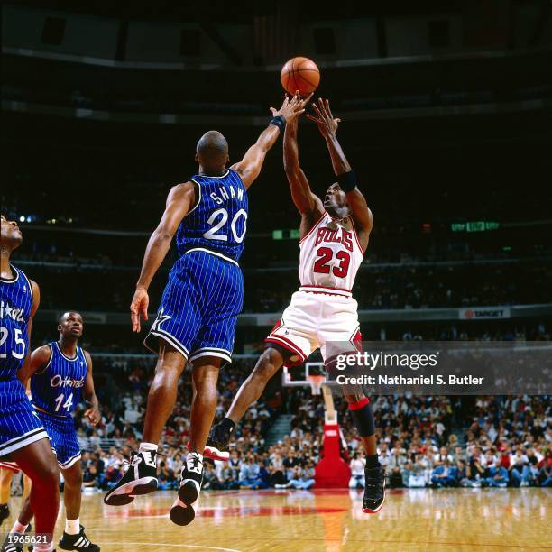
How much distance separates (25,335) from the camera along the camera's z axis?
19.2 ft

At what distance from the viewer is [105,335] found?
34125 millimetres

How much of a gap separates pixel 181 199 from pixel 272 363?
2252mm

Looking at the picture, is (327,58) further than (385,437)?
Yes

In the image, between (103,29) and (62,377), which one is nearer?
(62,377)

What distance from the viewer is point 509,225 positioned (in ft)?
104

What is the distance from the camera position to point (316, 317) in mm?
7398

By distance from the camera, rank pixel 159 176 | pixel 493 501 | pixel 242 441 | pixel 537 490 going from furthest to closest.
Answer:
pixel 159 176 → pixel 242 441 → pixel 537 490 → pixel 493 501

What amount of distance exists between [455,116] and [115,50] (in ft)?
44.2

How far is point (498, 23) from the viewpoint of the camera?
28.2m

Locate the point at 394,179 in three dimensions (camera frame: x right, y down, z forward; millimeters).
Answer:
(5407, -4379, 35406)

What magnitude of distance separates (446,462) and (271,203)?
697 inches

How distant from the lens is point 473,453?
818 inches

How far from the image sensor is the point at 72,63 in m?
29.1

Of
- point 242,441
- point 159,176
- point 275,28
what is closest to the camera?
point 242,441

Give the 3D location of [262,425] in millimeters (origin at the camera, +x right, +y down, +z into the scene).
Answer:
(-463, 4940, 25703)

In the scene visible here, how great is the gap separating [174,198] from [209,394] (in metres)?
1.42

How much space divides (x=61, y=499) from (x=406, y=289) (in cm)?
1795

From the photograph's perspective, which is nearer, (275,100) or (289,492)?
(289,492)

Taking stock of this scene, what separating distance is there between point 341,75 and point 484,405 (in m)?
13.6

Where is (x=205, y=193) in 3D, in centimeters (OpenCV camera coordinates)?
(-52, -60, 568)

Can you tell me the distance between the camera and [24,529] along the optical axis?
8438mm

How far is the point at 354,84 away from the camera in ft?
102
